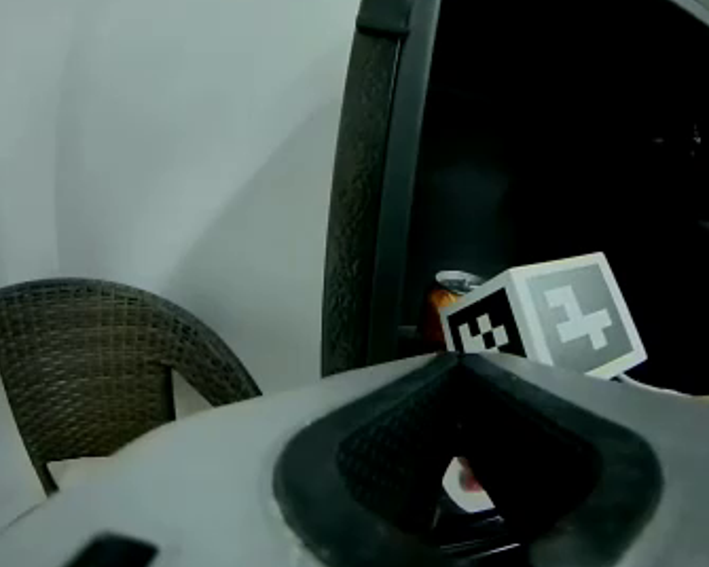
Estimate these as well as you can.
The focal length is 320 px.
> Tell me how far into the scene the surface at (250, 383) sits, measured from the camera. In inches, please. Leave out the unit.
20.6
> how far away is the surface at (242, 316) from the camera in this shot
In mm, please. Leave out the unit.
583
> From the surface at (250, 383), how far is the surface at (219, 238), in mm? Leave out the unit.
232
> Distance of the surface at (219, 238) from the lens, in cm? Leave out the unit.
53.3
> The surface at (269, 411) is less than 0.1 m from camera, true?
Yes
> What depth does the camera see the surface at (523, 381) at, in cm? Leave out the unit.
8.7
